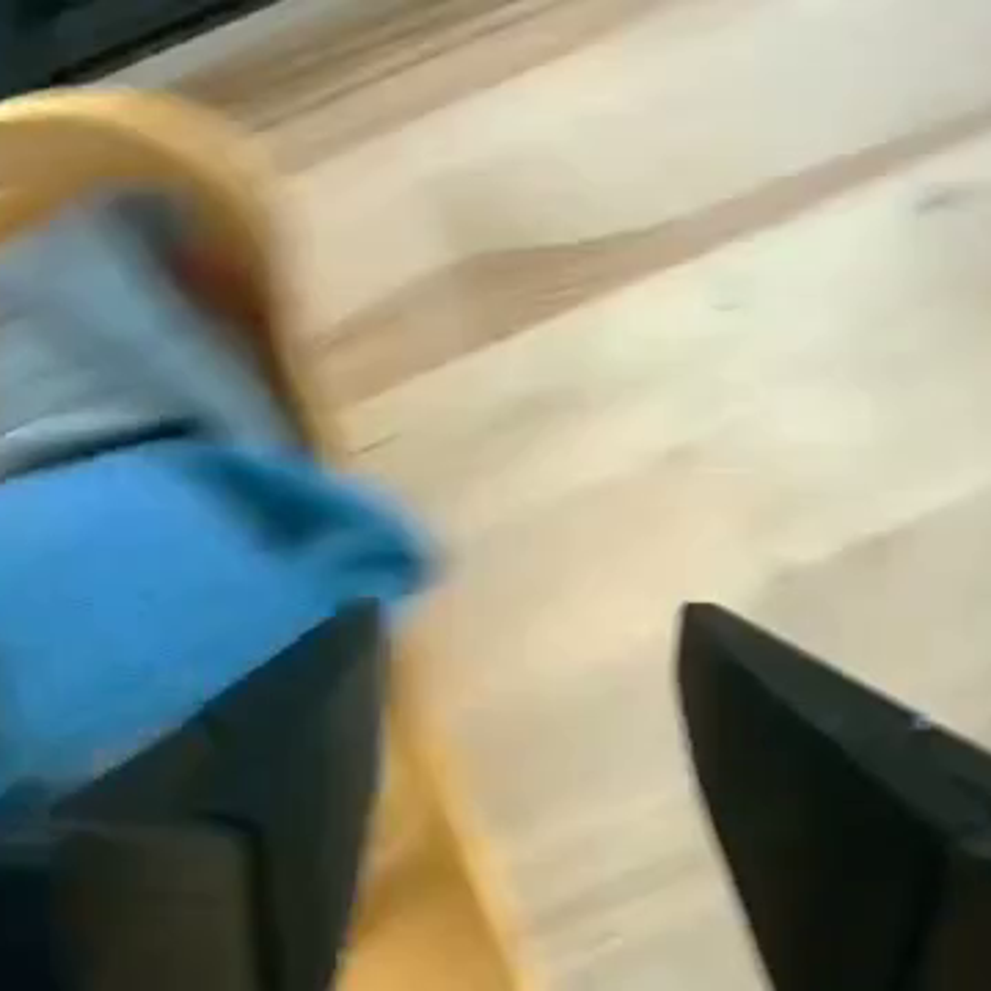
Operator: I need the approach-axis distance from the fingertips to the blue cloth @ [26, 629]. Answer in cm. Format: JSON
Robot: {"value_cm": 4.8}
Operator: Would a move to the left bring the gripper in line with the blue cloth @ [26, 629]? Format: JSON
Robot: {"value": true}
